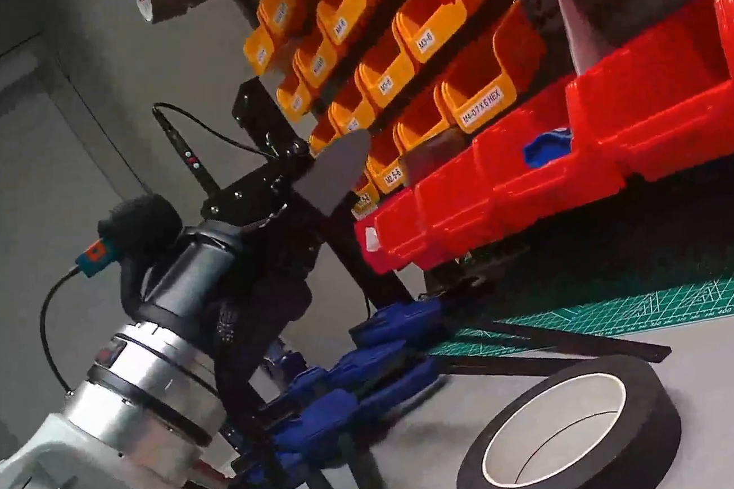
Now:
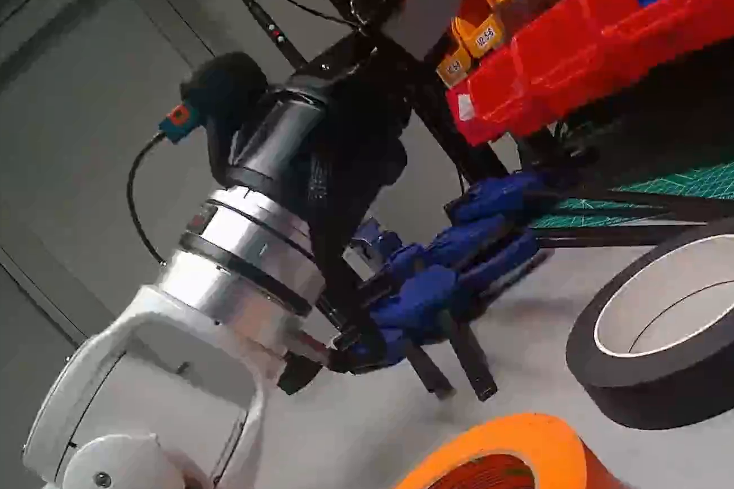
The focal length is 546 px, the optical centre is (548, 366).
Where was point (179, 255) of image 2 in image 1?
[86, 387]
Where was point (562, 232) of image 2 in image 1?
[460, 359]
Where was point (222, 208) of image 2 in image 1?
[130, 343]
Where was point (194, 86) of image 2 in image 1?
[111, 225]
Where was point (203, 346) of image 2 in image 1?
[105, 478]
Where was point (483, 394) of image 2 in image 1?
out of view
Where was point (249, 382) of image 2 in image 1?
out of view
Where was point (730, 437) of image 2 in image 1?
out of view
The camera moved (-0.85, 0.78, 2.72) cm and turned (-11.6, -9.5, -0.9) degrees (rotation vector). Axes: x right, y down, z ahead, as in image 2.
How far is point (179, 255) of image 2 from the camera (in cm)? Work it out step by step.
Match in image 1: (86, 387)
Lens distortion: too large to triangulate
Depth by eye: about 25.2 cm
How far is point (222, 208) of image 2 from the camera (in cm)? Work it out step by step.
Match in image 1: (130, 343)
Lens distortion: too large to triangulate
Depth by eye: about 25.1 cm
